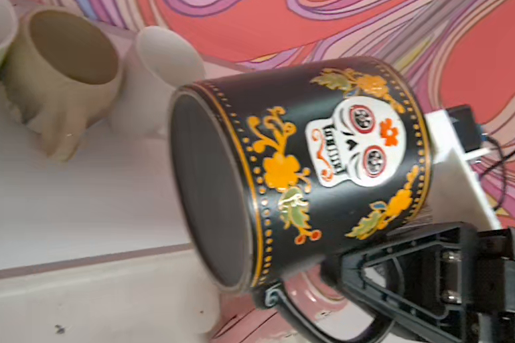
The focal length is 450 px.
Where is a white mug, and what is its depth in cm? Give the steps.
Pixel: (154, 82)
Edges: (126, 135), (181, 37)
Size in pixels = √((181 − 126)² + (135 − 37)²) = 112 px
True size ≈ 11.8 cm
Distance from the camera = focal length × true size ÷ size in pixels = 450 × 11.8 ÷ 112 = 47.4 cm
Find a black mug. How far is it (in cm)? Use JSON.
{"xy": [301, 152], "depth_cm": 19.9}
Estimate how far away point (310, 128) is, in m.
0.204
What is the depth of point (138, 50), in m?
0.433
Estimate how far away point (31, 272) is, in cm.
36.3
